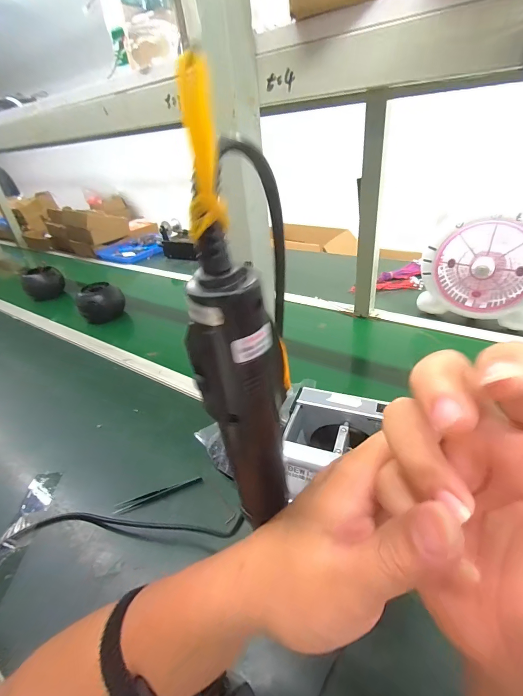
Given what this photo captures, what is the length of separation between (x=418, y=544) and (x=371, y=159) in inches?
28.38

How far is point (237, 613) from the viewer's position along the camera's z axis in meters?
0.17

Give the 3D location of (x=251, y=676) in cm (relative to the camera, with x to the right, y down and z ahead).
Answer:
(-1.0, 30.6, 31.6)

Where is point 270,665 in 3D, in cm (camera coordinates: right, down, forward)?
(0.9, 30.0, 32.0)

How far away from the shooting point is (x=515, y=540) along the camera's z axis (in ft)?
0.43

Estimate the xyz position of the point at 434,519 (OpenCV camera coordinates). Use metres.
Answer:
(0.060, 0.059, 0.117)

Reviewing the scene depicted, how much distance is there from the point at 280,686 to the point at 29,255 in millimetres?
2584

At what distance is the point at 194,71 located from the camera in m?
0.09

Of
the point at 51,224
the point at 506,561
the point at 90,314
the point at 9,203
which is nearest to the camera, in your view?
the point at 506,561

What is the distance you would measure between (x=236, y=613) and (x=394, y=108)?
2107 mm

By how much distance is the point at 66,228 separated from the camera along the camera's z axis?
5.803 ft

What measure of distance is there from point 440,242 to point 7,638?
38.04 inches

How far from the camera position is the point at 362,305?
832mm

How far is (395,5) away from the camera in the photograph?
0.26 metres

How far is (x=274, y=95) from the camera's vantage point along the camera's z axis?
34.1 centimetres

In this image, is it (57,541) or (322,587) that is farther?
(57,541)

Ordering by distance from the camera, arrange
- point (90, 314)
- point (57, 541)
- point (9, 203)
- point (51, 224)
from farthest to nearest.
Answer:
point (9, 203) → point (51, 224) → point (90, 314) → point (57, 541)

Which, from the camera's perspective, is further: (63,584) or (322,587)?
(63,584)

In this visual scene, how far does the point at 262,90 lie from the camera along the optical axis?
0.34 meters

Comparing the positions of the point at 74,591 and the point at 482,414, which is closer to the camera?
the point at 482,414

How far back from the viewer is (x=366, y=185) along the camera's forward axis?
0.70 metres

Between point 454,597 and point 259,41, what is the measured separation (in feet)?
1.46
